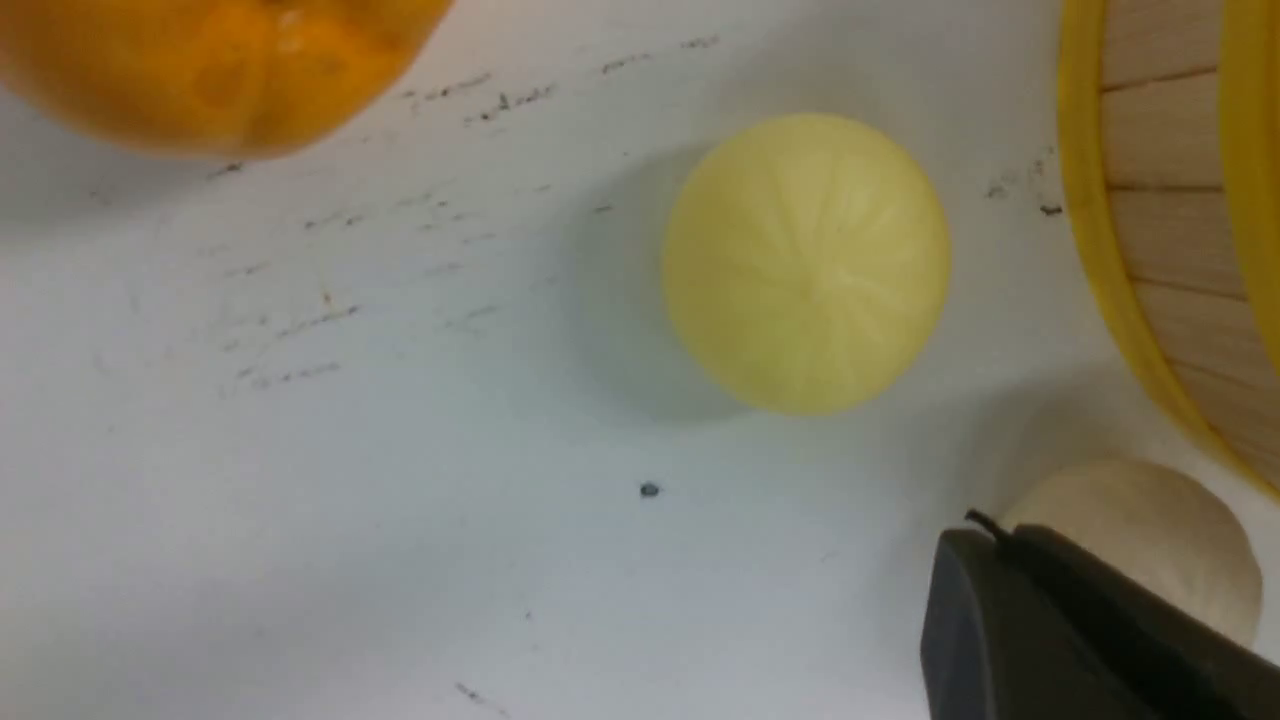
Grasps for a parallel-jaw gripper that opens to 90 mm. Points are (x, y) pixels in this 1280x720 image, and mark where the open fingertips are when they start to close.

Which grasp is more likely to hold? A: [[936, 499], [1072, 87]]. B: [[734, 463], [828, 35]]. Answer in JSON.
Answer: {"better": "B", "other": "misses"}

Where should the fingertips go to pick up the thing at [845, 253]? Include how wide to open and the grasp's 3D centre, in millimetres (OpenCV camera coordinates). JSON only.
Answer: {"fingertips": [[733, 439], [857, 70]], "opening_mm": 77, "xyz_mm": [30, -22, 182]}

